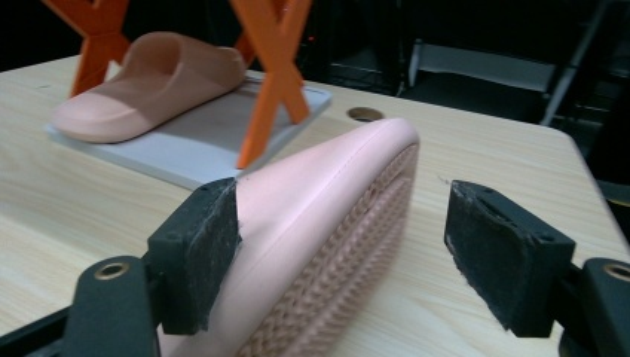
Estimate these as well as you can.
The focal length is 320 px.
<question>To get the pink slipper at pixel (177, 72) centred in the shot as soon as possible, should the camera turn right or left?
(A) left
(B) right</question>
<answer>(A)</answer>
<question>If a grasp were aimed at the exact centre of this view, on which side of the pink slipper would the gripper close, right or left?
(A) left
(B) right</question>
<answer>(B)</answer>
